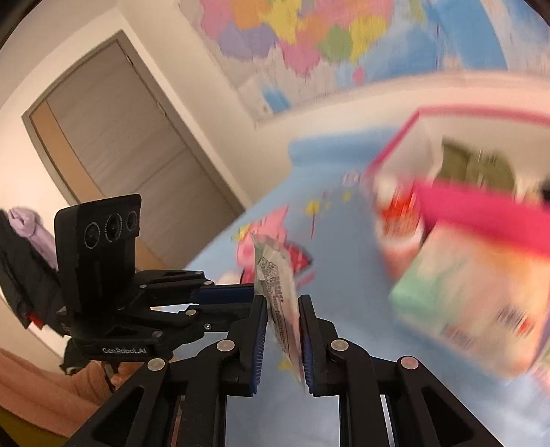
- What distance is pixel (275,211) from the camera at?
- 47.5 cm
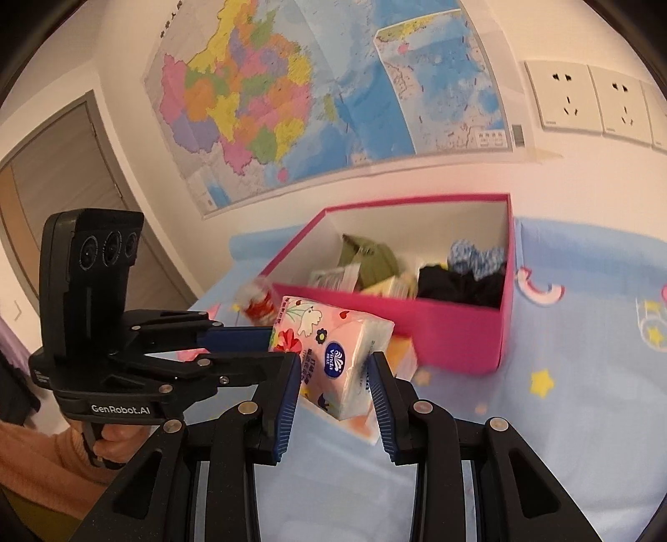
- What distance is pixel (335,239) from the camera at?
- 42.7 cm
